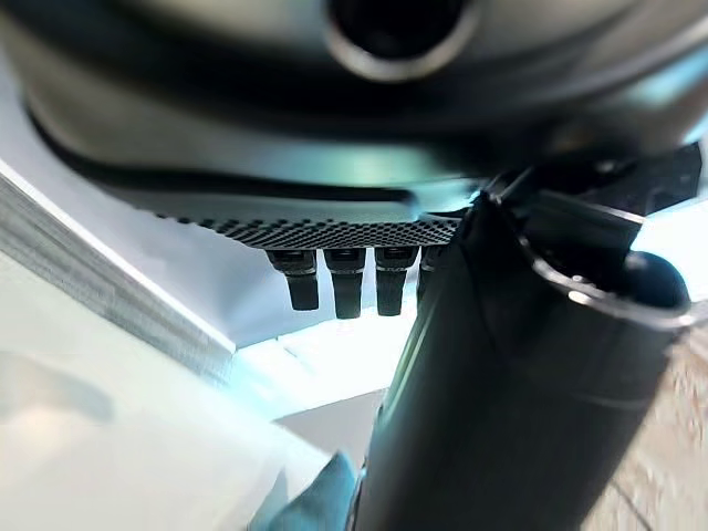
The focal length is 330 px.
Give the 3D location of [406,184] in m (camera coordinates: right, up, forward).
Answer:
(0.006, 0.016, 0.055)

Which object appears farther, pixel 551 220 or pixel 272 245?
pixel 272 245

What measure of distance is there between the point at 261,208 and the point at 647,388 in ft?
0.23

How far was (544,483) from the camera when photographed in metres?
0.06

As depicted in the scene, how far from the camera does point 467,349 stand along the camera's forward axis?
0.06 meters

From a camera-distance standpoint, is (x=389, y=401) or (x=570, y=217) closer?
(x=570, y=217)

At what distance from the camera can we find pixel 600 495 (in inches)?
2.19

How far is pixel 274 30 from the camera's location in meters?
0.04

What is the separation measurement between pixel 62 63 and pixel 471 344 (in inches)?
2.84

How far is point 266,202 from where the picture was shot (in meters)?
0.06

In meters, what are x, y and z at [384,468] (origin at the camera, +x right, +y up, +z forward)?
(0.003, -0.041, 0.073)

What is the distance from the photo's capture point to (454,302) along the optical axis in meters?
0.06

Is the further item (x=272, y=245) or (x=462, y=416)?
(x=272, y=245)

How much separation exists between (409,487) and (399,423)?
1.3cm

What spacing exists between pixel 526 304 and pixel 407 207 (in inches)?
1.07

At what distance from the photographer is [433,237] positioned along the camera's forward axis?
92 millimetres

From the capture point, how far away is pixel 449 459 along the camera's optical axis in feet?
0.20

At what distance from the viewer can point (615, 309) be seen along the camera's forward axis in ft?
0.15

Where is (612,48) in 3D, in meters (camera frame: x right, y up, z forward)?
(0.029, 0.027, 0.039)

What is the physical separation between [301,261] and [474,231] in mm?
91
